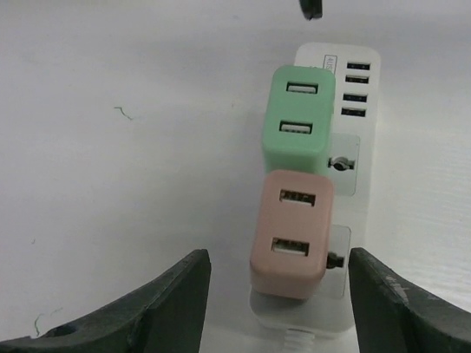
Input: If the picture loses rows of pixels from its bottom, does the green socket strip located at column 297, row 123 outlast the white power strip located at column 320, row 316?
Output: Yes
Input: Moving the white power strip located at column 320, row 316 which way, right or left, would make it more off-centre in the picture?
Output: Right
